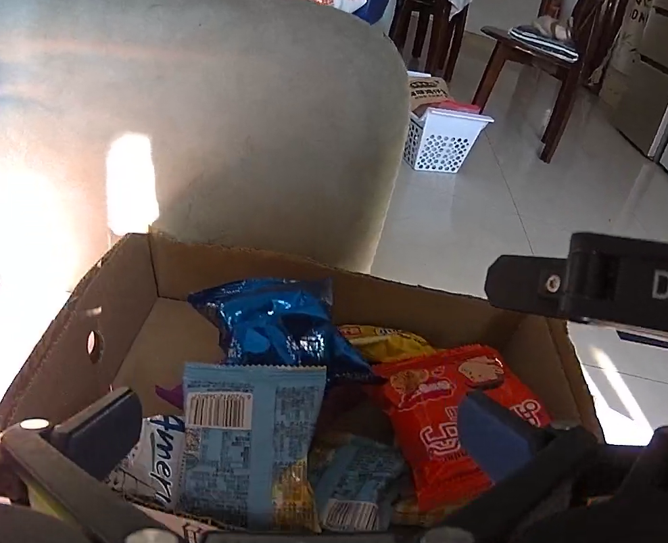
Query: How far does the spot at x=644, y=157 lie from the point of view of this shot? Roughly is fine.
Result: 249 cm
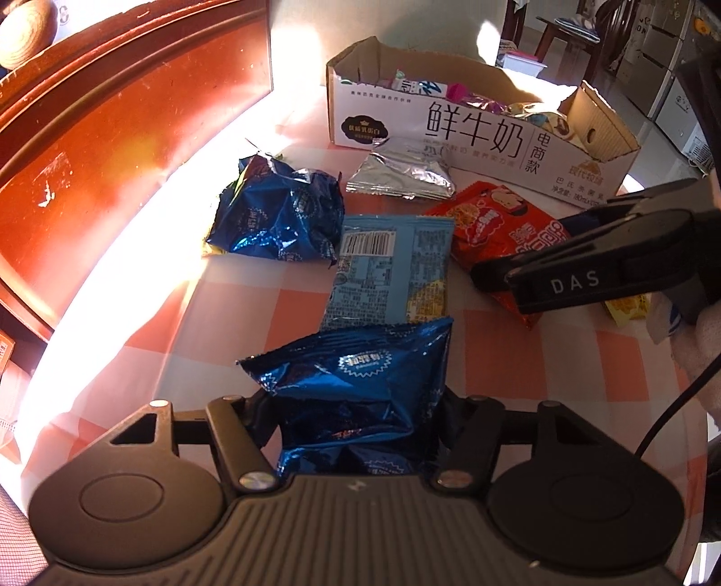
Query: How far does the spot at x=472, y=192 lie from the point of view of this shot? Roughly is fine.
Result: 21 cm
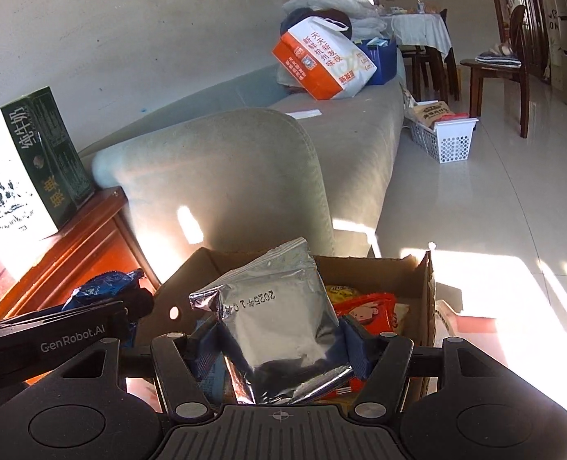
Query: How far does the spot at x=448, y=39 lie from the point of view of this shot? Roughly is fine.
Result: 162 cm
